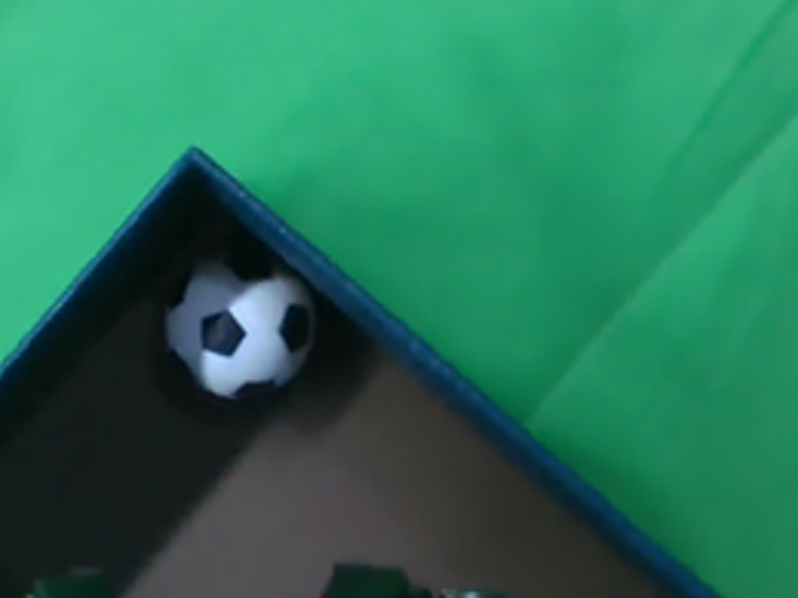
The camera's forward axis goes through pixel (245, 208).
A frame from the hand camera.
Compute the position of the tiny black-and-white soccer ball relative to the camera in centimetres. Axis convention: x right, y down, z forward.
-0.1, 2.4, 30.9
